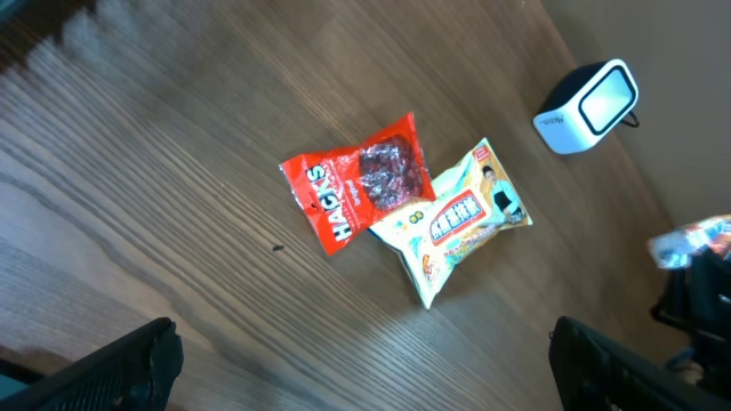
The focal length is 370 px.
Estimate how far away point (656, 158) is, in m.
0.675
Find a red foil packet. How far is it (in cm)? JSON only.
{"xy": [351, 182], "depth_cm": 40.8}
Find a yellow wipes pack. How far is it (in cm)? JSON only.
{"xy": [435, 230], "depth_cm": 47.0}
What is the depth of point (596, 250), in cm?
67.0
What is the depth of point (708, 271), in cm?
37.9
